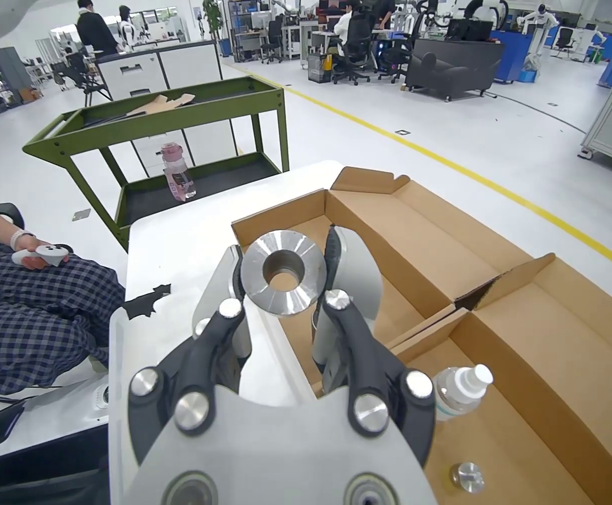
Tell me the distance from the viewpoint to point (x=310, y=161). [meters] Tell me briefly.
Around 2.07 meters.
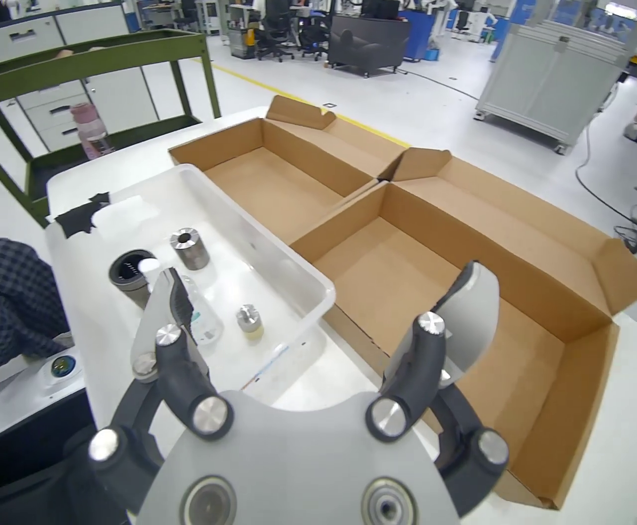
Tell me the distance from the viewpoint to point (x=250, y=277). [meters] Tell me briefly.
Around 0.34 meters.
